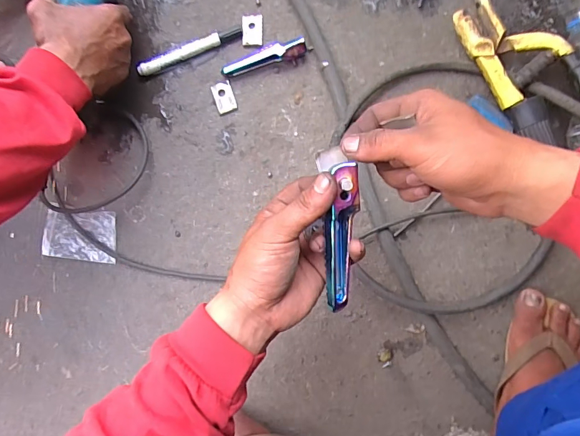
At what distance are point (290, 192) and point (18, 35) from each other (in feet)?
1.41

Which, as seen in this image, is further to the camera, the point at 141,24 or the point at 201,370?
the point at 141,24

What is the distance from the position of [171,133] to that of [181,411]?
35.0 centimetres

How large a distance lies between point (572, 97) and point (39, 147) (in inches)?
21.32

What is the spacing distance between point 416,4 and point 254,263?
393mm

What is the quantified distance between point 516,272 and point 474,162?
0.30m

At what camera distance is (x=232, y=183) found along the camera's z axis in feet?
1.66

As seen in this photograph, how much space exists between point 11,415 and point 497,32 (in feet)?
2.54

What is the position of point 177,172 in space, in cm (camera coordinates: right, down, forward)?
(-14.5, -5.8, 50.7)

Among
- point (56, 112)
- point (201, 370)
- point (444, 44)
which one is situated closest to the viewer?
point (201, 370)

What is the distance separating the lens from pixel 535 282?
0.48m

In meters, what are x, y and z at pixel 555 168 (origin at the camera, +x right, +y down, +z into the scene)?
(0.152, -0.028, 0.224)

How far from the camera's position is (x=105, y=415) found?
26.5 cm

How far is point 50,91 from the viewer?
1.140 ft

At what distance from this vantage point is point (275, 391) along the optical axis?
1.677 ft

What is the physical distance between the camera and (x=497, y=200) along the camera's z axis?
0.815ft

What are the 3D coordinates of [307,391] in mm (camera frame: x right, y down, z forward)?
(22, 223, 506)

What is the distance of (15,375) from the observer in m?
0.52

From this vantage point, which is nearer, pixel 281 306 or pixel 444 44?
pixel 281 306

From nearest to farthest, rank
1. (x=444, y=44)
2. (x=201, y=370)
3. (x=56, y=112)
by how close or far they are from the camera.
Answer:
(x=201, y=370), (x=56, y=112), (x=444, y=44)

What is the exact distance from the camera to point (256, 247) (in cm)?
27.0

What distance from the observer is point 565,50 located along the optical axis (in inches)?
16.10

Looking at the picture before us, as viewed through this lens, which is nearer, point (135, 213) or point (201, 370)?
point (201, 370)
